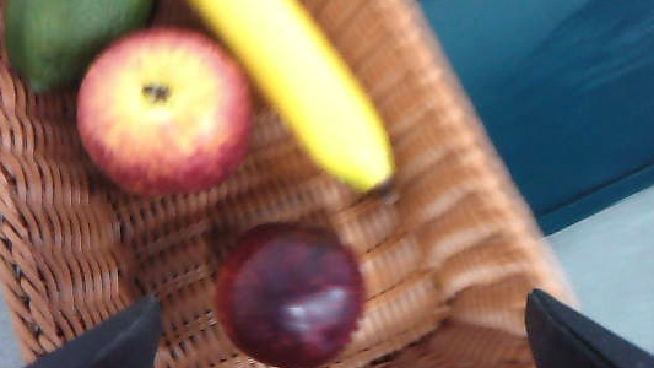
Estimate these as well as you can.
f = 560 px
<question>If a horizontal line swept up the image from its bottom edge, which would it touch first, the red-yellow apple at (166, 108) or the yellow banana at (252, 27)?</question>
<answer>the red-yellow apple</answer>
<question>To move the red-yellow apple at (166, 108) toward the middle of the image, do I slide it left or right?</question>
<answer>right</answer>
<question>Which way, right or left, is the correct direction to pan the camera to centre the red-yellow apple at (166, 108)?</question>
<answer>left</answer>
